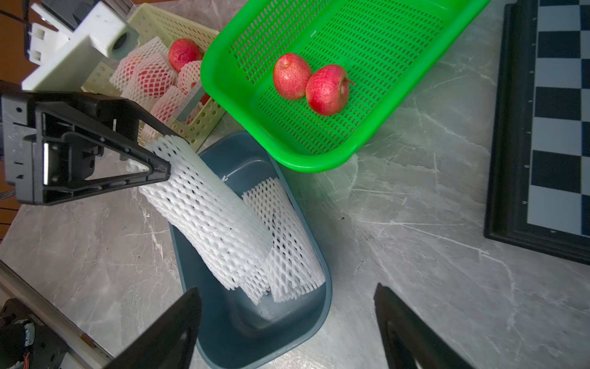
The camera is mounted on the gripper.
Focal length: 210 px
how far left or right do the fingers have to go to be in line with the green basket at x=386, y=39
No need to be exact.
15 centimetres right
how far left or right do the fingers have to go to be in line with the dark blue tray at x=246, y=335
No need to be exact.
6 centimetres left
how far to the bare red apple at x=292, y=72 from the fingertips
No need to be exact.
29 centimetres
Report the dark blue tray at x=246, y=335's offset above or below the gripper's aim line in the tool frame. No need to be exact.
20 centimetres down
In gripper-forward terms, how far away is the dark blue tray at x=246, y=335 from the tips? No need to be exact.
9 centimetres
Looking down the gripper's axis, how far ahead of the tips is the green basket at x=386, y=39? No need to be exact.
33 centimetres
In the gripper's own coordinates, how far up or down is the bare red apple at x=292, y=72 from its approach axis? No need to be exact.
8 centimetres up
